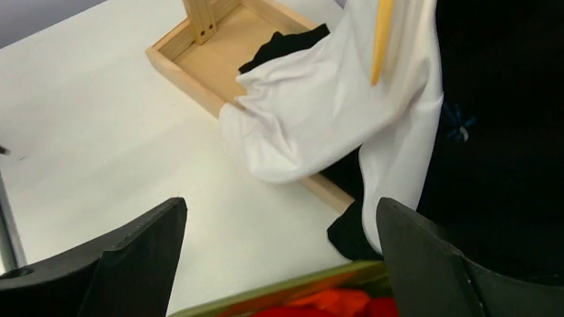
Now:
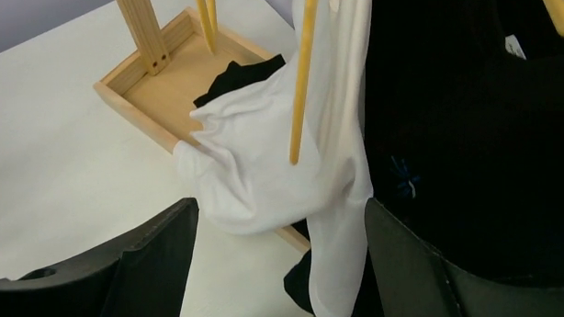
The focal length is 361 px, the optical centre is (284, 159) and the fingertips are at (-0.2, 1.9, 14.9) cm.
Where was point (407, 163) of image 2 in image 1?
[461, 106]
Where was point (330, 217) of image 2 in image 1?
[388, 145]
